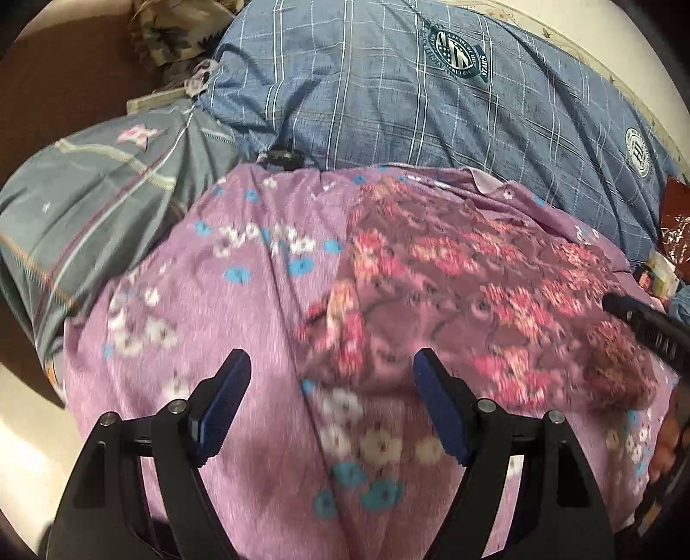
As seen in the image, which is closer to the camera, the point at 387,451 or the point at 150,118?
the point at 387,451

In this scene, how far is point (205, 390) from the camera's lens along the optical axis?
7.9 cm

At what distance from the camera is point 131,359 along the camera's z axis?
14.1 cm

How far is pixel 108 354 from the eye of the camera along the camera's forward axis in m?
0.133

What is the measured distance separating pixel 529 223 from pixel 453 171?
0.159m

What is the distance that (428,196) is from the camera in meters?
0.325

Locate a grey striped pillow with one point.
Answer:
(86,207)

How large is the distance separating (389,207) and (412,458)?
233 mm

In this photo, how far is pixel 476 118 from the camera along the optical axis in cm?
34.8

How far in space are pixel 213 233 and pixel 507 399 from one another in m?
0.305

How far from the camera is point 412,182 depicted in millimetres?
384

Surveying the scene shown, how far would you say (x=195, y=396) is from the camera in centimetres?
7.5

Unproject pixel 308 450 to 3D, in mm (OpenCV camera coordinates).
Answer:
(-13, 95, 128)

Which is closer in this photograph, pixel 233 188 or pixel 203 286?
pixel 203 286

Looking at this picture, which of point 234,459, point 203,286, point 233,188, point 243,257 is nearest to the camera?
point 234,459

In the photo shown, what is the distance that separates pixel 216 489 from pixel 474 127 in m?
0.560

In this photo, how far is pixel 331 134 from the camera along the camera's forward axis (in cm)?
41.9

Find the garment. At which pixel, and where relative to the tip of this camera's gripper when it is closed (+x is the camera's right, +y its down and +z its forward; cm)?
(475, 293), offset (11.9, -2.5, 6.6)

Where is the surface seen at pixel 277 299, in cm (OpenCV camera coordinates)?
(-4.0, 1.3, 19.7)

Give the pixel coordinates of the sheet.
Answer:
(216, 302)
